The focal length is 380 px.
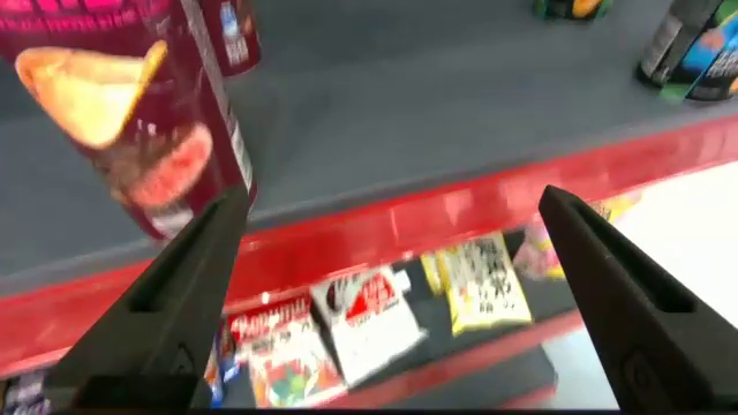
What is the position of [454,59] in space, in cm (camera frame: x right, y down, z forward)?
(7.0, -12.6, 30.1)

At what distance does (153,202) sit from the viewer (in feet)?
0.49

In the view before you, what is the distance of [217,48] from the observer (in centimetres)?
25.8

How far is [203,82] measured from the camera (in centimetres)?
12.8

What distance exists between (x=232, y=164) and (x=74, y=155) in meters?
0.14

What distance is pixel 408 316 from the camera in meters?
0.58

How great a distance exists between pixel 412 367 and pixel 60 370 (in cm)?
54.4

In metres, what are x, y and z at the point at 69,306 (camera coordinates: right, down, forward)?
(-0.140, 0.042, 0.174)

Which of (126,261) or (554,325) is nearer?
(126,261)

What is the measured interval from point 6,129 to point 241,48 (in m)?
0.16

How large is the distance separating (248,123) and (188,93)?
12.8 centimetres

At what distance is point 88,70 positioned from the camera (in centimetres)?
10.5

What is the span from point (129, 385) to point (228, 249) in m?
0.05

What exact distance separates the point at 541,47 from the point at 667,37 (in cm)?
8.4

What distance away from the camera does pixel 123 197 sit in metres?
0.15

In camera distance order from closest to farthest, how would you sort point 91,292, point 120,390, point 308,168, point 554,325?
point 120,390, point 91,292, point 308,168, point 554,325

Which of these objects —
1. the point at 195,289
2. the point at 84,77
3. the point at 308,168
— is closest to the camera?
the point at 195,289

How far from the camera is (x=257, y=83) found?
27.8cm

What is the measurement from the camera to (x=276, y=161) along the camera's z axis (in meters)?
0.23

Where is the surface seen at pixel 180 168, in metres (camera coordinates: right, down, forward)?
(-0.071, -0.018, 0.140)

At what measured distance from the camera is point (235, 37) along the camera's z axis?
25.7 cm

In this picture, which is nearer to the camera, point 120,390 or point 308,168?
point 120,390
